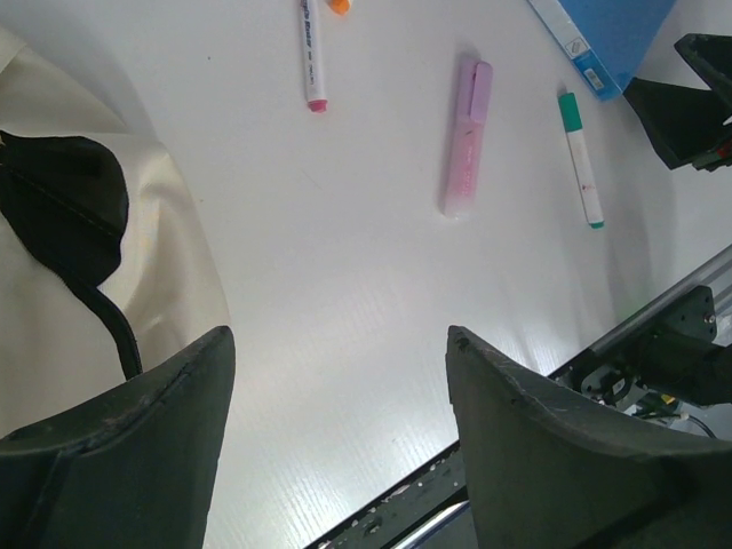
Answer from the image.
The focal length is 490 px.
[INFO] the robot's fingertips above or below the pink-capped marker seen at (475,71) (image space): below
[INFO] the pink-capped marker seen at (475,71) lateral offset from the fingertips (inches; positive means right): 4
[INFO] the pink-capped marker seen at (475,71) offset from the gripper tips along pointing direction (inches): 10
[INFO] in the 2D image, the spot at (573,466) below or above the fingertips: below
